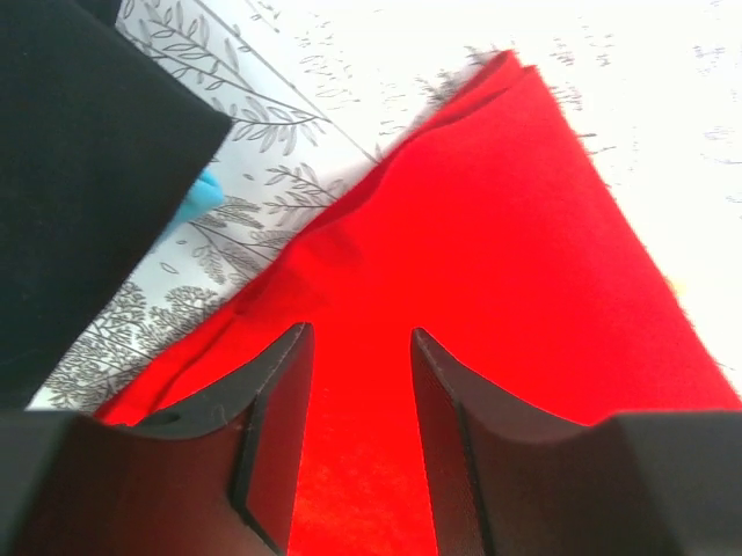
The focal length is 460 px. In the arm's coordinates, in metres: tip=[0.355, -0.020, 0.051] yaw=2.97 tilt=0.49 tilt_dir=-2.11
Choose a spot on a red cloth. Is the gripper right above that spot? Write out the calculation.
Red cloth: pixel (485, 238)
Going straight down, the gripper lands at: (341, 288)
Error right in the picture ≈ 0.060 m
Error up in the picture ≈ 0.018 m
Picture right, in the arm's axes = (cos(yaw), sin(yaw)) = (cos(2.97), sin(2.97)) = (-0.985, 0.171)
Picture up, in the arm's axes = (-sin(yaw), cos(yaw)) = (-0.171, -0.985)
Move = error right × picture right + error up × picture up = 0.060 × (-0.985, 0.171) + 0.018 × (-0.171, -0.985) = (-0.062, -0.007) m
Goal = tip + move = (0.355, -0.020) + (-0.062, -0.007) = (0.293, -0.027) m
Length of the move = √((-0.062)² + (-0.007)²) = 0.062 m
Lined up (within 0.02 m)? 0.062 ≥ 0.02, so no
